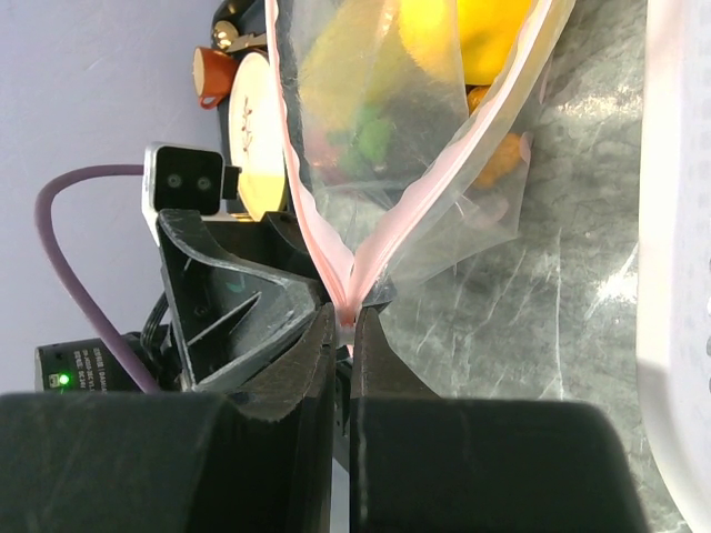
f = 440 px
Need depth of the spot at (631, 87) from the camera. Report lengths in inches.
7.6
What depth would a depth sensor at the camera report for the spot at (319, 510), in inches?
3.0
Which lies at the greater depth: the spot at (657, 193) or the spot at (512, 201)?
spot at (512, 201)
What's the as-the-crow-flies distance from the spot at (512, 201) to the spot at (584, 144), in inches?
1.9
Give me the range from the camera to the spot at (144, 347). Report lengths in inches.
10.5
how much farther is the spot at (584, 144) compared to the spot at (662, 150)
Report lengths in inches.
4.1
